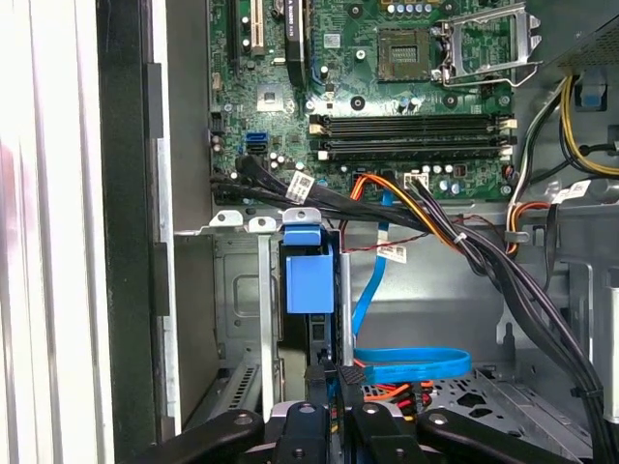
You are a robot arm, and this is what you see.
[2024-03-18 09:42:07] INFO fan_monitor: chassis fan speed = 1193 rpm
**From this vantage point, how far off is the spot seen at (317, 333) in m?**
0.180

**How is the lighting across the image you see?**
The inside of the case is lit well enough to see clearly, while the strip along the left edge is very bright and washed out.

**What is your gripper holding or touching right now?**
My gripper is reaching to the lower end of the black and blue part in the case, but I can't tell for sure whether it is gripping it.

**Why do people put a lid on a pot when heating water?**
A lid keeps heat and steam in, so the water boils sooner.

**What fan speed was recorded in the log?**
The log recorded a chassis fan speed of 1193 rpm.

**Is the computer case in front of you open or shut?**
Open

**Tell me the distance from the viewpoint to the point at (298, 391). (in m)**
0.180

